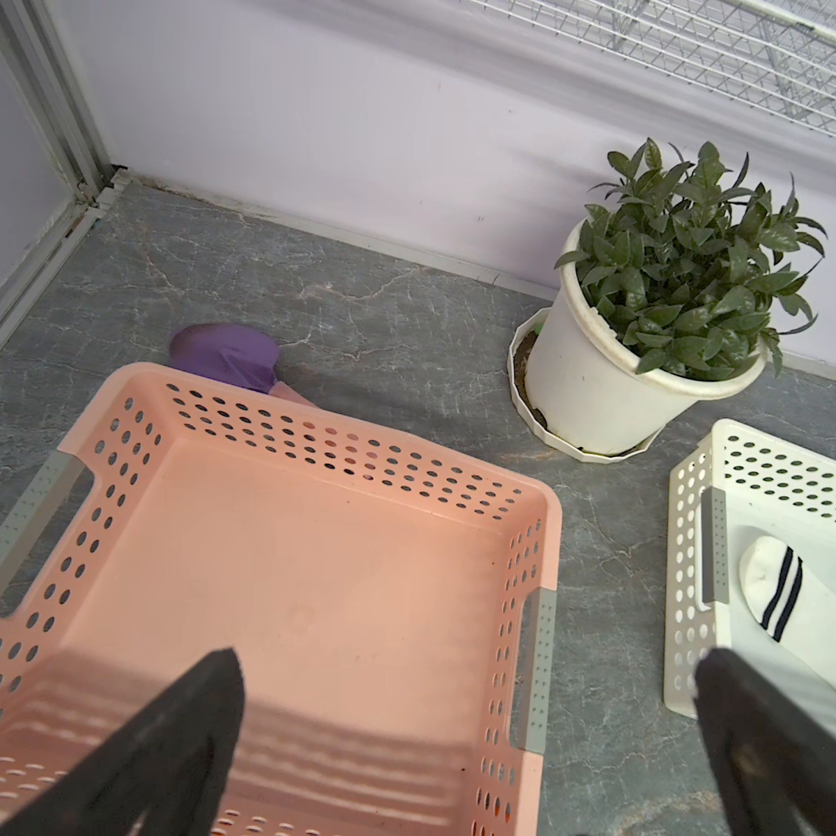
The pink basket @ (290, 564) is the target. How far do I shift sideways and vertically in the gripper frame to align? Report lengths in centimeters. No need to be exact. left 12 cm / down 16 cm
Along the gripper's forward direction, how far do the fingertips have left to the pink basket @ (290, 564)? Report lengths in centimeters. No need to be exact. 19 cm
